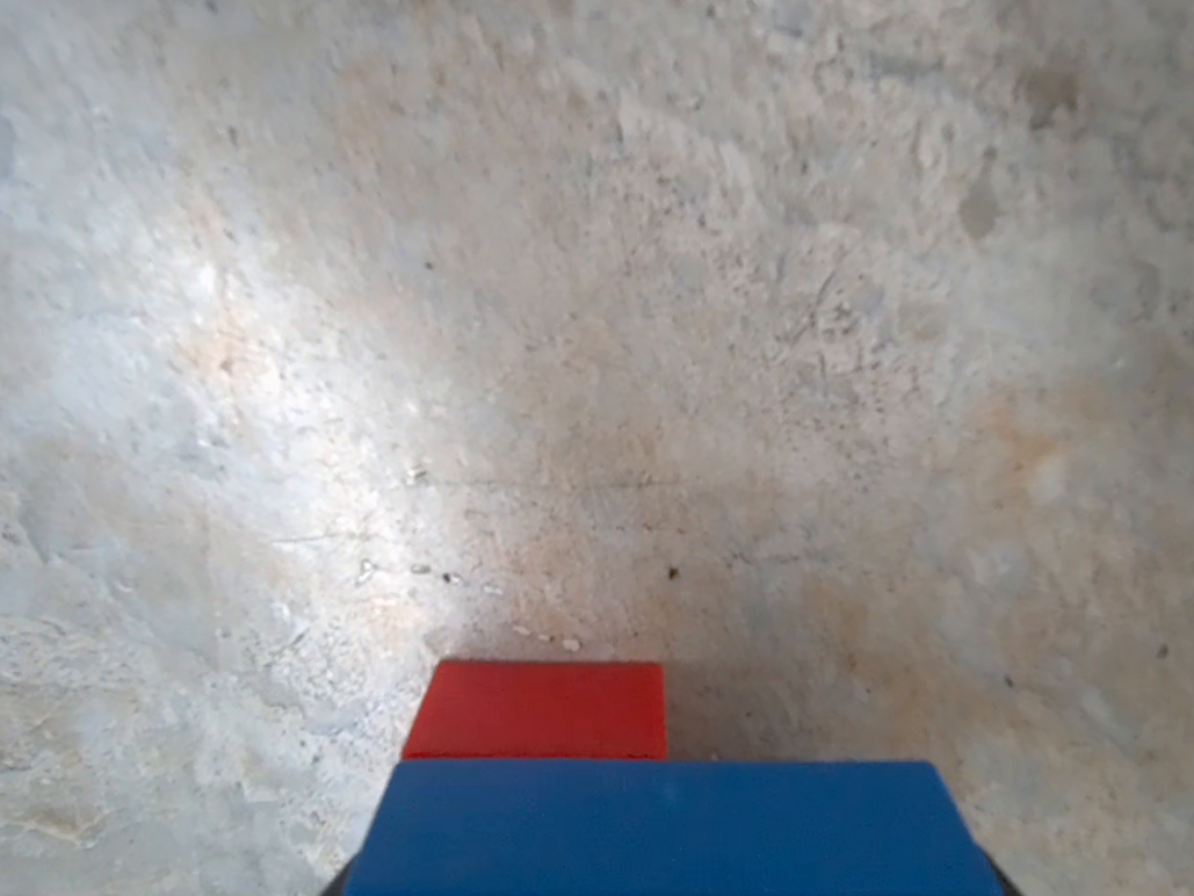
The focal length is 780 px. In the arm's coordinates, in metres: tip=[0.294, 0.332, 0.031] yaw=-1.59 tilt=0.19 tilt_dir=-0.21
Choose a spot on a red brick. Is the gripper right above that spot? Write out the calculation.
Red brick: at (543, 708)
Going straight down, the gripper lands at: (659, 880)
Error right in the picture: about -0.015 m
Error up in the picture: about 0.014 m
Picture right, in the arm's axes = (cos(yaw), sin(yaw)) = (cos(-1.59), sin(-1.59)) = (-0.019, -1.000)
Picture up, in the arm's axes = (-sin(yaw), cos(yaw)) = (1.000, -0.019)
Move = error right * picture right + error up * picture up = -0.015 * (-0.019, -1.000) + 0.014 * (1.000, -0.019) = (0.014, 0.015) m
Target = tip + move = (0.294, 0.332) + (0.014, 0.015) = (0.308, 0.347) m
Distance to move = sqrt(0.014^2 + 0.015^2) = 0.021 m
Lined up (within 0.02 m)? 0.021 >= 0.02, so no
